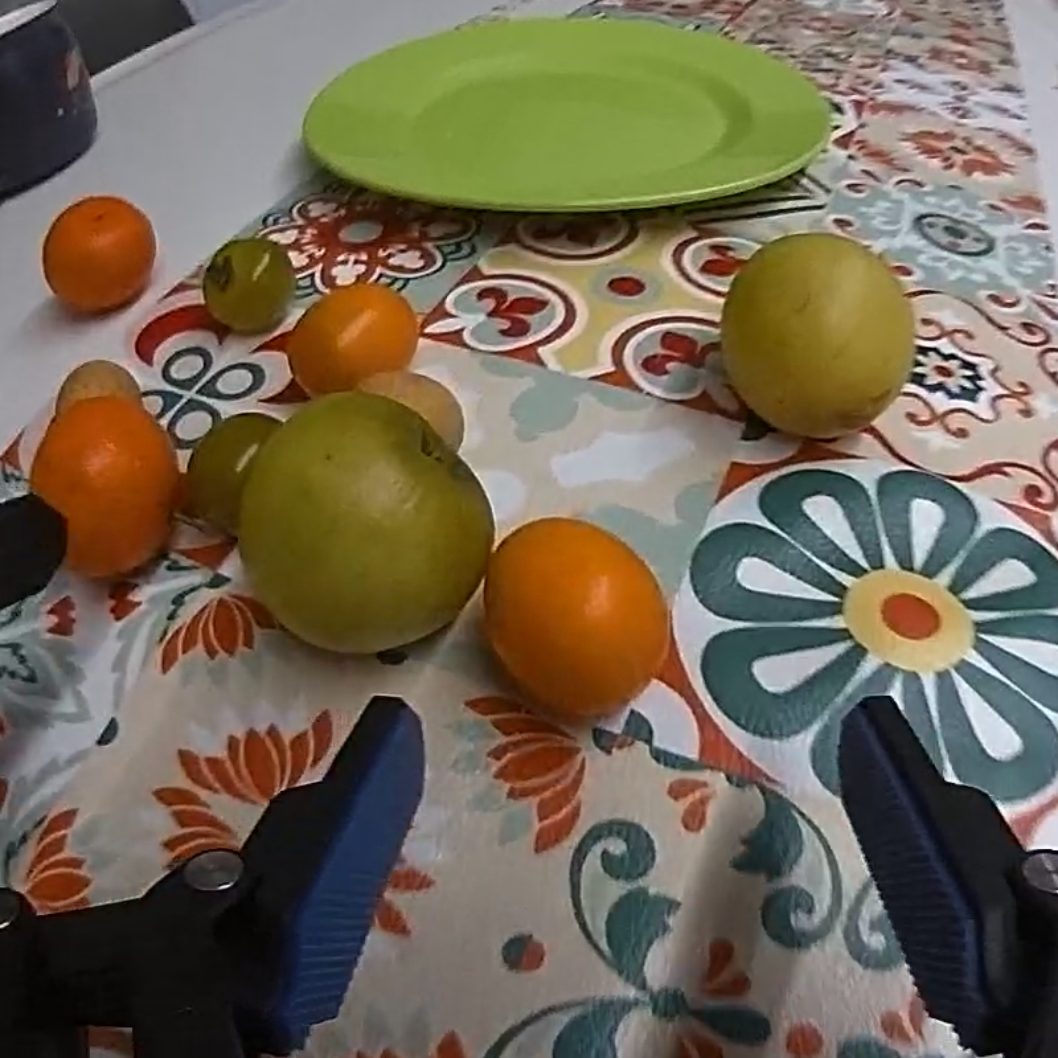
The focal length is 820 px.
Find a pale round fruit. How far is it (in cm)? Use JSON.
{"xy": [813, 316], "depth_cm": 17.3}
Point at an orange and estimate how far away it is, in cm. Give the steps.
Location: (578, 620)
Opposite edges: (509, 534), (636, 695)
Span in pixels = √((636 - 509)² + (695 - 534)²) = 205 px
Physical span ≈ 3.6 cm
Distance = focal length · physical span / span in pixels = 820 · 3.6 / 205 = 14.4 cm
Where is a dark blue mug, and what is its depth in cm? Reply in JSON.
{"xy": [12, 113], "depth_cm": 27.6}
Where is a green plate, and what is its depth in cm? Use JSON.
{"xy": [497, 113], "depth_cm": 32.5}
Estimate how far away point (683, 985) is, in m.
0.118
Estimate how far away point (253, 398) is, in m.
0.207
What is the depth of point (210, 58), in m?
0.422
